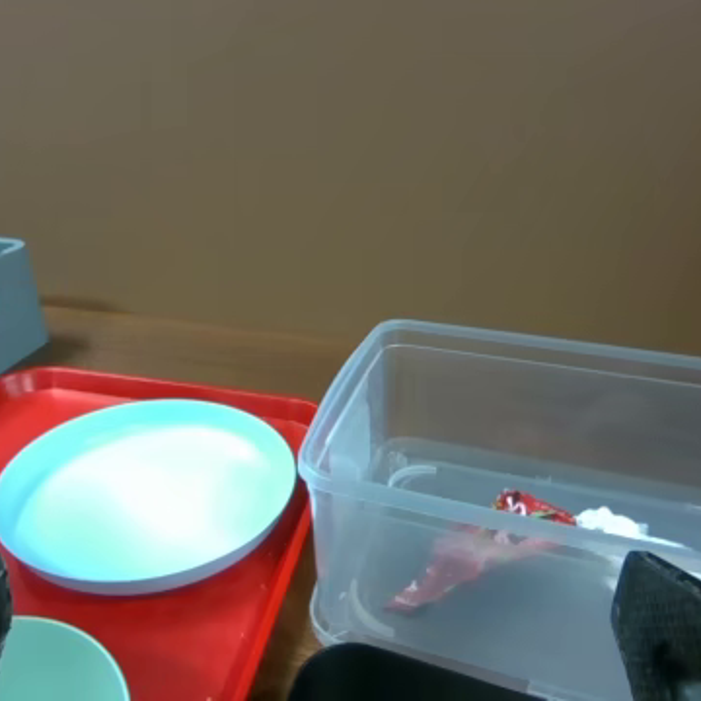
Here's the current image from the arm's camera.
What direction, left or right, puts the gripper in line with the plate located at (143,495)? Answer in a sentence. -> The plate located at (143,495) is positioned to the gripper's left.
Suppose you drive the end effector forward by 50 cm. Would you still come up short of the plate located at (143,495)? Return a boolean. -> False
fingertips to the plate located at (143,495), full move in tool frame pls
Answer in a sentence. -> Using the gripper's own axes, the move from the fingertips to the plate located at (143,495) is 10.9 cm to the left, 18.0 cm down and 25.3 cm forward.
